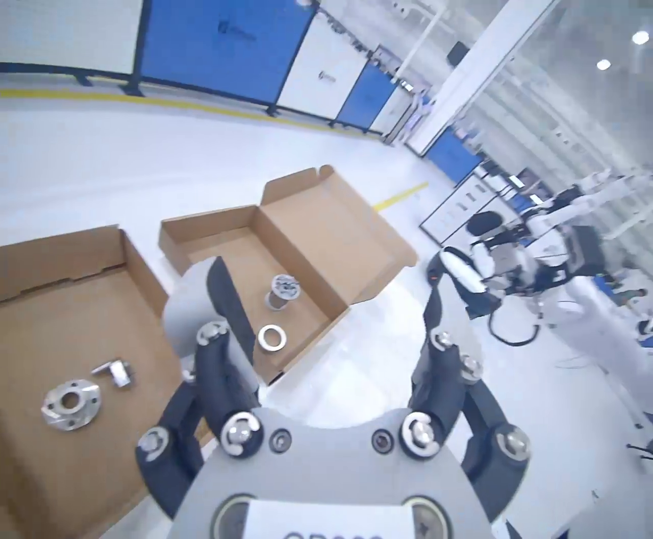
The depth of point (481,146) minus the depth of point (573,384) comes out to 2933 millimeters.
Straight-line distance, point (573,384) to point (354,239): 1506 millimeters.
The depth of point (123,116) is 712 millimeters.
Looking through the camera, point (354,239) is about 643 millimeters away.
Of point (301,476) and point (444,150), the one nearer the lens is point (301,476).
Point (444,150) and point (481,146) are 1034 millimeters apart.
From the lens, point (166,80) is about 1456 millimeters away.
